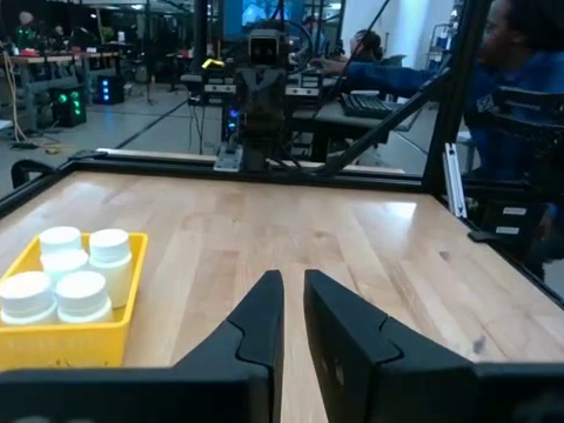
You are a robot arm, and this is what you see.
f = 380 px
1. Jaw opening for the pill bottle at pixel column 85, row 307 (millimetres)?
37 millimetres.
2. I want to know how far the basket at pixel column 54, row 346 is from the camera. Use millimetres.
284 millimetres.
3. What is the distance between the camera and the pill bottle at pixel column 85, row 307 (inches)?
11.4 inches.
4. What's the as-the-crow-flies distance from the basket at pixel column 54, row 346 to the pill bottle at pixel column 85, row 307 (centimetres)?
3.6 centimetres.
